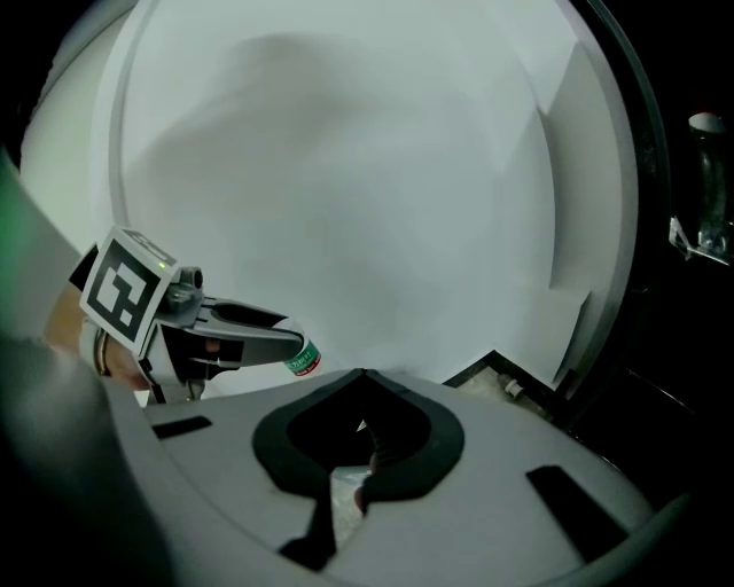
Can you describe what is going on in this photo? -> A hand-held gripper with a black-and-white marker cube on it reaches in from the left, next to a small container with a coloured label. Behind it is a large, plain pale surface with dark areas around the edges. Part of another gripper fills the bottom of the view.
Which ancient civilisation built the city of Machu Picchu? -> The Inca civilisation built Machu Picchu.
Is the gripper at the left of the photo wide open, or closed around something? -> It appears to be closed around a small container.
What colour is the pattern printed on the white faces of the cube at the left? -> The pattern is black.
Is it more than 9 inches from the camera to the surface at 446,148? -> yes
